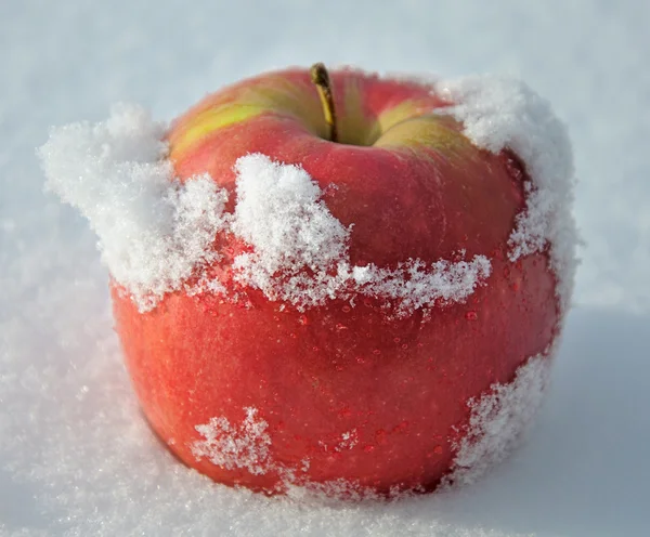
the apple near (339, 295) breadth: 72 mm
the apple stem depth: 238 mm
